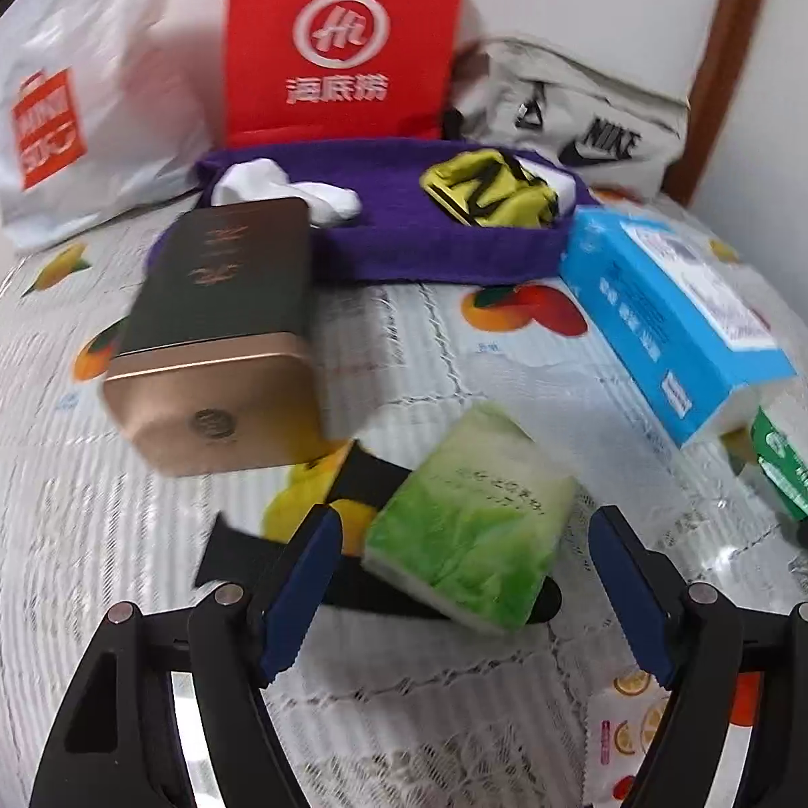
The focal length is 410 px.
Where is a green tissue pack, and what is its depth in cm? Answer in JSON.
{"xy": [470, 532], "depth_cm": 12.1}
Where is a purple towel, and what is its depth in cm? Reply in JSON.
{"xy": [403, 237], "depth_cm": 22.1}
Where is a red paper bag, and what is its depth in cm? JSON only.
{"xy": [340, 69], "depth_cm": 27.9}
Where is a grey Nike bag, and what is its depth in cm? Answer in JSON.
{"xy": [522, 93], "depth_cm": 36.0}
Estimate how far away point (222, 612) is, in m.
0.061
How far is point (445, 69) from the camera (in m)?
0.311
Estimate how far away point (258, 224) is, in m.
0.157
